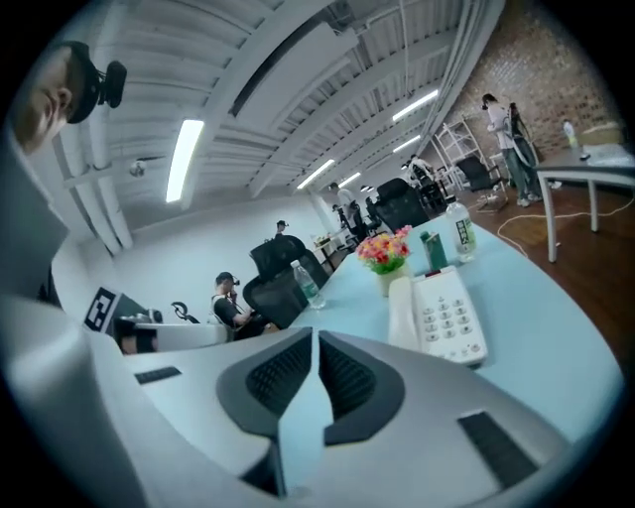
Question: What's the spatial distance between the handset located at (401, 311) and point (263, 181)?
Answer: 3.63 m

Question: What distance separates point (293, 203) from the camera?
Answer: 4.30 m

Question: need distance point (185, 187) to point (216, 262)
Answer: 1.38 m

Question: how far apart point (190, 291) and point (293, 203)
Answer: 3.41 m

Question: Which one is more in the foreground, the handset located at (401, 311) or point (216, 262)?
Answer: the handset located at (401, 311)

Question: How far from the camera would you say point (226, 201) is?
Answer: 2.90 m

